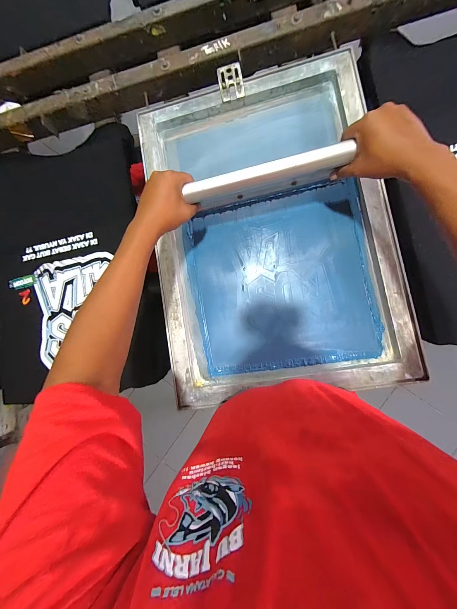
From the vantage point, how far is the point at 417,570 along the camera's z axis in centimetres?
13.7

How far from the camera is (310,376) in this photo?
44.6cm

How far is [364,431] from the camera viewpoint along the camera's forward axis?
25.4 centimetres

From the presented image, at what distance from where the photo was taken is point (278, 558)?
0.494 feet

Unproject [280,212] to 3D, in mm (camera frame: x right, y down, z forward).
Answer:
(113, -199, 503)

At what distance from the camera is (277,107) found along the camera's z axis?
51.8cm

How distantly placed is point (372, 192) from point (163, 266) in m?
0.448

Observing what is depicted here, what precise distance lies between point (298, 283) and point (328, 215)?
15.5 cm

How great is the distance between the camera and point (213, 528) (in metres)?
0.180

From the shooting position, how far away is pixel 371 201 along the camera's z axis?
452 millimetres

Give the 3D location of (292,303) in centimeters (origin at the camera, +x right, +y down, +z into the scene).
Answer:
(13.4, -0.3, 48.9)

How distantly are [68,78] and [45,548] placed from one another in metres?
0.924

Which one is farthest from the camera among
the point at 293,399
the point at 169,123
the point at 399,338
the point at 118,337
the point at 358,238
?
the point at 169,123

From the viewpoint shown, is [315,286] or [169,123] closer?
[315,286]

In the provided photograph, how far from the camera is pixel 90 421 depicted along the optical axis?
21.8 centimetres

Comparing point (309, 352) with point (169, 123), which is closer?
point (309, 352)

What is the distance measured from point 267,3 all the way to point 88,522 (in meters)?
0.944

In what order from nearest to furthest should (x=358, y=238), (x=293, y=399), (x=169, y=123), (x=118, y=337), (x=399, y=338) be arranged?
1. (x=118, y=337)
2. (x=293, y=399)
3. (x=399, y=338)
4. (x=358, y=238)
5. (x=169, y=123)

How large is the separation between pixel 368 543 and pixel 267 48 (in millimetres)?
803

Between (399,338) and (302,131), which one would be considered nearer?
(399,338)

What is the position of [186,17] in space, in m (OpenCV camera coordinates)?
(-0.098, -0.667, 0.541)

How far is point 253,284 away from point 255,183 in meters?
0.195

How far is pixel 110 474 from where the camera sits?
8.05 inches
